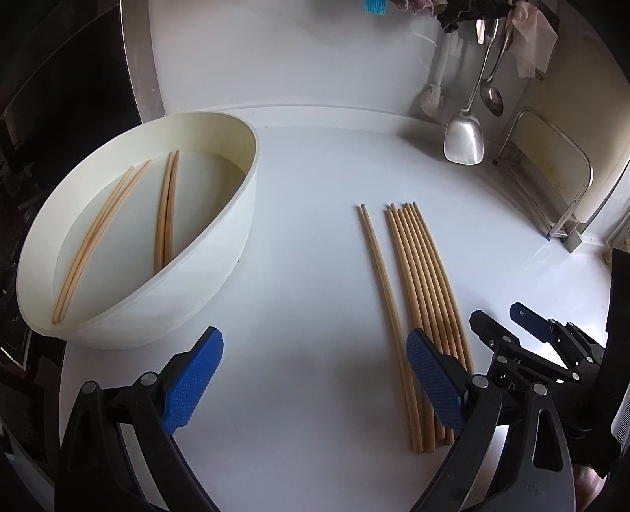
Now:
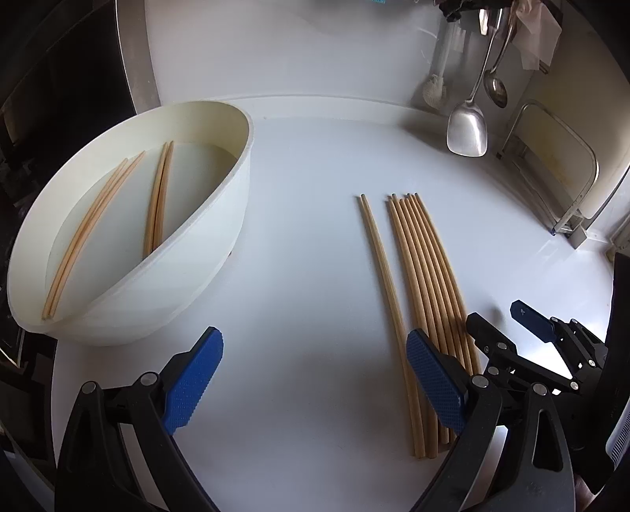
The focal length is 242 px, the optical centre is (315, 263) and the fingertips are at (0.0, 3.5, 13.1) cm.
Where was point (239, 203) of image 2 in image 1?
[247, 214]
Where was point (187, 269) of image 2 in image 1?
[199, 277]
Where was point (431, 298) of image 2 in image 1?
[427, 301]
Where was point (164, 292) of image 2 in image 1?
[177, 297]
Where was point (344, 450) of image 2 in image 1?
[343, 444]
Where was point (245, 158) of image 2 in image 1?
[253, 172]
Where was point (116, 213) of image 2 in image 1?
[124, 220]
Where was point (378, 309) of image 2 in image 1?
[376, 312]
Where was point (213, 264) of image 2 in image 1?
[222, 272]
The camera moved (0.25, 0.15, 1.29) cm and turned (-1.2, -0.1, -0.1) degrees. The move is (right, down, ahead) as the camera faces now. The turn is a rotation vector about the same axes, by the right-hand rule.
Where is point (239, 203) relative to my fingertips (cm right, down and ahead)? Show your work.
Match in image 1: (247, 214)
Lens distortion: small
Without the rotation = (247, 214) rotated by (1.2, 0.1, 0.1) degrees = (247, 209)
Disparity in x = 247 - 239 = 8 px, too small to triangulate
Depth: about 15.5 cm
Right of the camera: about -5.2 cm
Down from the camera: about -4.1 cm
From the fingertips = (right, down, depth) - fingertips = (-5.2, -4.1, 15.5) - (0.0, 3.5, 13.1) = (-5.2, -7.6, 2.4) cm
Would closing now pinch that exact spot? no
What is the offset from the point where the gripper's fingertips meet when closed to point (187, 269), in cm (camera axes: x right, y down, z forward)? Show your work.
Match in image 1: (199, 277)
Lens distortion: too large to triangulate
Depth: about 12.3 cm
Right of the camera: about -7.2 cm
Down from the camera: about 0.3 cm
From the fingertips = (right, down, depth) - fingertips = (-7.2, 0.3, 12.3) - (0.0, 3.5, 13.1) = (-7.2, -3.2, -0.8) cm
Would closing now pinch that exact spot? no
